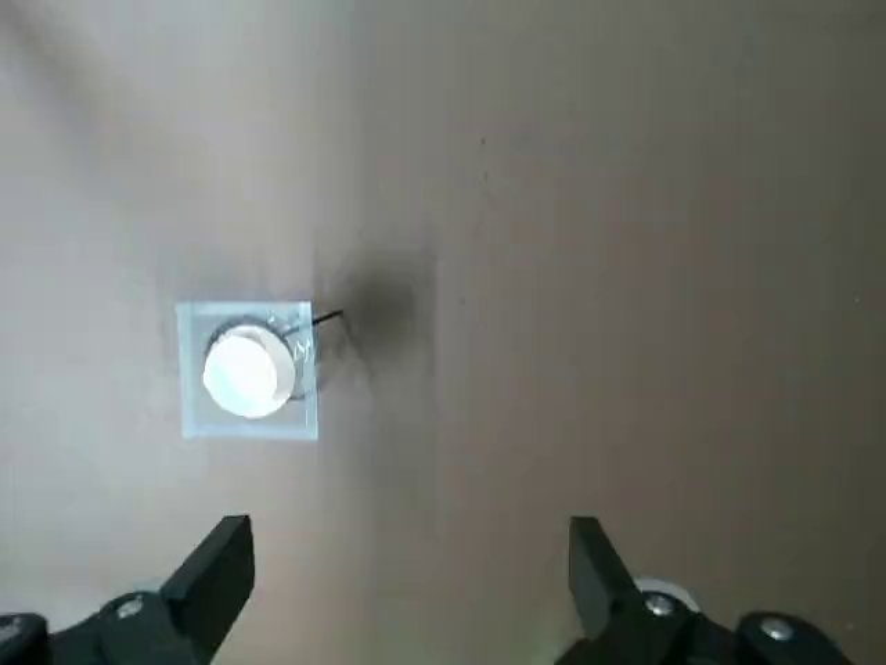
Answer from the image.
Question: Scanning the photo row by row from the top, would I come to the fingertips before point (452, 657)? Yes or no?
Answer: Yes

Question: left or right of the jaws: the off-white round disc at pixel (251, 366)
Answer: Left

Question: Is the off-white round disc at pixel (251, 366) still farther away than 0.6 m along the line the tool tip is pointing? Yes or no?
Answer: No

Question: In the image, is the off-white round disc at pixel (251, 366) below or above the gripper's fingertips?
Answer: Above

